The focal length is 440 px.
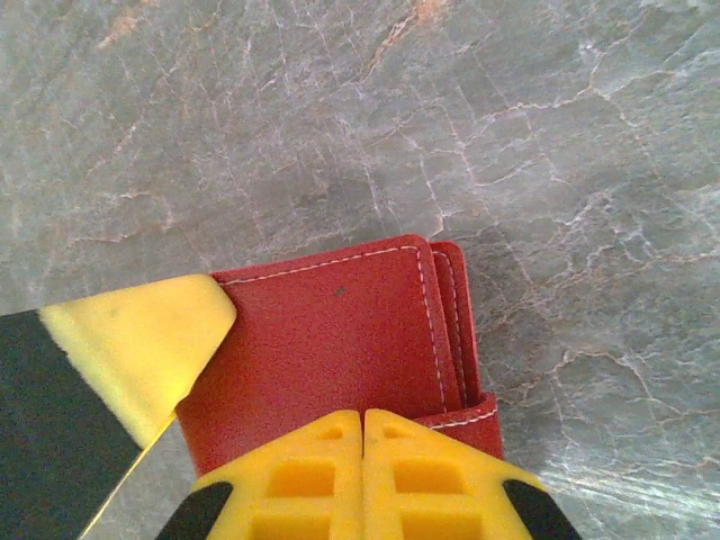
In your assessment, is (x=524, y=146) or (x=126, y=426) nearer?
(x=126, y=426)

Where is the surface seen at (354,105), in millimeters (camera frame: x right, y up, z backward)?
(-4, 59, -162)

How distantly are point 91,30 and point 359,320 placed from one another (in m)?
0.234

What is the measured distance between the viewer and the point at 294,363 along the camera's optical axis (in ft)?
0.358

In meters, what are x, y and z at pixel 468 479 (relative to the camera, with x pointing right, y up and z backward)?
(0.015, -0.032, -0.065)

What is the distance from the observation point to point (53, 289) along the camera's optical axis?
28.1 centimetres

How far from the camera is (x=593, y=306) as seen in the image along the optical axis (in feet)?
0.430

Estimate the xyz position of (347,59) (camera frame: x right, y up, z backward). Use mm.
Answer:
(-6, 76, -161)

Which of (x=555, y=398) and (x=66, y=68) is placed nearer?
(x=555, y=398)

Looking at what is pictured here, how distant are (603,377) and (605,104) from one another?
0.080m

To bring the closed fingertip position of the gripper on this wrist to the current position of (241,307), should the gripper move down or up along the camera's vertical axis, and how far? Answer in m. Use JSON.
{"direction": "up", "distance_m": 0.025}

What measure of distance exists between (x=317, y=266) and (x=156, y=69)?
164mm

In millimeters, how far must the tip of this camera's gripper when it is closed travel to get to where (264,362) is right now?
32

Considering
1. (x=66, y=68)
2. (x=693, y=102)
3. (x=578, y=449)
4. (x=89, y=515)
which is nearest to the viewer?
(x=89, y=515)

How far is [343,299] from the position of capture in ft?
0.355

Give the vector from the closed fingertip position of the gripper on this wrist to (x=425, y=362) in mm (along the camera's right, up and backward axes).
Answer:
(14, 12, -11)

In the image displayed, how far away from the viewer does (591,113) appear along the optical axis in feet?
0.412

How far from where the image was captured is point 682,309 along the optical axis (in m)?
0.120

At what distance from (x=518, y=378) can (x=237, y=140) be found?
147mm

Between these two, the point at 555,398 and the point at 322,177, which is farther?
the point at 322,177

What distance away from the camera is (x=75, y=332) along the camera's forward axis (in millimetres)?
88

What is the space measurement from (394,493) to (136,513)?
277mm

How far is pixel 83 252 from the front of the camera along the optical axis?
259 millimetres

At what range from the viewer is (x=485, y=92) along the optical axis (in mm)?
139

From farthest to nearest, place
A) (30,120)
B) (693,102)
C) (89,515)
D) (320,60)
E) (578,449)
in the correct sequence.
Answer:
(30,120) > (320,60) > (578,449) > (693,102) > (89,515)

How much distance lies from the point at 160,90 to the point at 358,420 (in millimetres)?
196

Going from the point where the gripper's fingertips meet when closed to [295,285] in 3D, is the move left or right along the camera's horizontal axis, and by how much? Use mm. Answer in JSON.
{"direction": "left", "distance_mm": 18}
